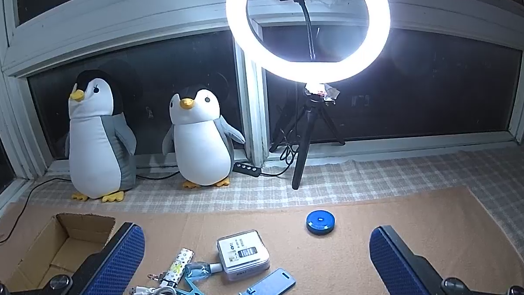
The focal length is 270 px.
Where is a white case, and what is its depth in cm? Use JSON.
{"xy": [243, 253], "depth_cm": 38.3}
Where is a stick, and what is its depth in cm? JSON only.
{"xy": [178, 267], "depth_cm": 37.6}
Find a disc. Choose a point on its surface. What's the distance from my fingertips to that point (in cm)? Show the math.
Where the fingertips would meet: at (258, 221), depth ≈ 12.9 cm
Disc: at (320, 222), depth ≈ 44.0 cm
Ahead = object depth − fingertip depth = 44.0 − 12.9 = 31.1 cm
Right of the fingertips ≈ 10.9 cm
Down from the fingertips ≈ 9.1 cm
Total distance = √(ahead² + right² + down²) = √(31.1² + 10.9² + 9.1²) = 34.2 cm
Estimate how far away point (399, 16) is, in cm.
46.1
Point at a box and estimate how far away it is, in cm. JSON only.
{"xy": [84, 218], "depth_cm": 41.2}
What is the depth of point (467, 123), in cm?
62.9
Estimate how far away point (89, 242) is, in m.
0.424
